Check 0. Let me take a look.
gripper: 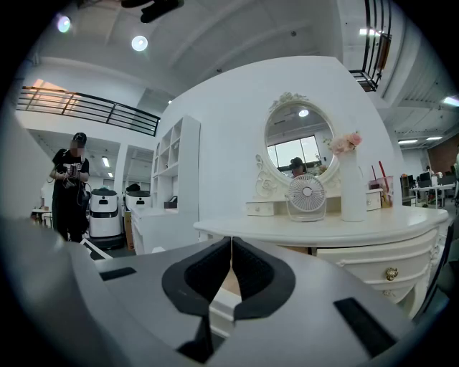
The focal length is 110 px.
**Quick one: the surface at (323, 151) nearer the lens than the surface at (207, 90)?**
yes

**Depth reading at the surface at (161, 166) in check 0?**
Relative to the camera, the surface at (161, 166) in check 0 sits at a depth of 1443 mm.

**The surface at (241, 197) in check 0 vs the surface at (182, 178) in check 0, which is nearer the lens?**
Out of the surface at (241, 197) in check 0 and the surface at (182, 178) in check 0, closest to the camera is the surface at (241, 197) in check 0.

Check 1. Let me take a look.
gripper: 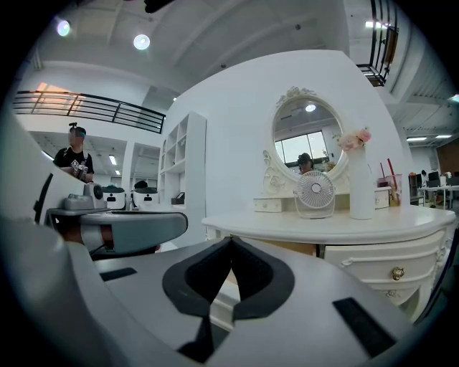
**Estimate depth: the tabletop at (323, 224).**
Looking through the camera, the tabletop at (323, 224) is about 269 mm away.

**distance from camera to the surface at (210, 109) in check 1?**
The surface at (210, 109) in check 1 has a depth from the camera of 1236 mm.

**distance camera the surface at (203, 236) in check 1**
Measured from the camera, the surface at (203, 236) in check 1 is 1113 mm away.

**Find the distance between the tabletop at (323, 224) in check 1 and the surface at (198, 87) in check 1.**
The straight-line distance between the tabletop at (323, 224) in check 1 and the surface at (198, 87) in check 1 is 2468 mm.

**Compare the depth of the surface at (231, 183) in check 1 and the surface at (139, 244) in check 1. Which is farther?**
Depth comparison of the surface at (231, 183) in check 1 and the surface at (139, 244) in check 1: the farther is the surface at (231, 183) in check 1.

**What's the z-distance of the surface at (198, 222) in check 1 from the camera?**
Judging by eye, the surface at (198, 222) in check 1 is 1087 mm from the camera.

